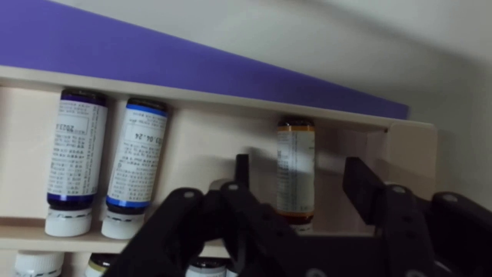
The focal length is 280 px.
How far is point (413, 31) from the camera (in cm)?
22.3
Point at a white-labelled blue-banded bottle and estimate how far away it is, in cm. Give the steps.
Pixel: (137, 157)
Endpoints: (119, 239), (150, 100)
Size in pixels = sqrt((150 - 119)^2 + (239 - 100)^2) = 142 px
Real size: about 8.1 cm
Distance from the camera = focal length * real size / size in pixels = 280 * 8.1 / 142 = 16.0 cm
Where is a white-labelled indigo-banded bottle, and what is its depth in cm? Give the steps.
Pixel: (76, 150)
Endpoints: (65, 236), (85, 91)
Size in pixels = sqrt((85 - 65)^2 + (236 - 91)^2) = 146 px
Real size: about 8.0 cm
Distance from the camera = focal length * real size / size in pixels = 280 * 8.0 / 146 = 15.3 cm
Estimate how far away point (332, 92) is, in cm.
20.7
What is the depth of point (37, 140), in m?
0.166
